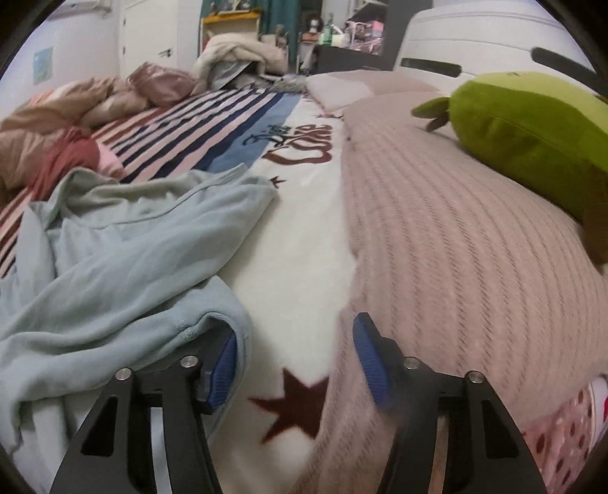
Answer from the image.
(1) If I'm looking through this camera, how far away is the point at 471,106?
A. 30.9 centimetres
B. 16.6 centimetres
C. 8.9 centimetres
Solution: B
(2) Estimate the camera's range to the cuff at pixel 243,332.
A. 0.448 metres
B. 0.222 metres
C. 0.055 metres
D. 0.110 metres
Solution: D
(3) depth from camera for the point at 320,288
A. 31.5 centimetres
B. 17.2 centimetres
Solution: B
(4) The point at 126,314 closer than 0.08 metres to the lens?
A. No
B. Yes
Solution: A
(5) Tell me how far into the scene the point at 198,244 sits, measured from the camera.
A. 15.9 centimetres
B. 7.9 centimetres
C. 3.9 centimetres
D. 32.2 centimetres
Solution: A
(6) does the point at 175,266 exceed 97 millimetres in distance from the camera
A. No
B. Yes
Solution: B
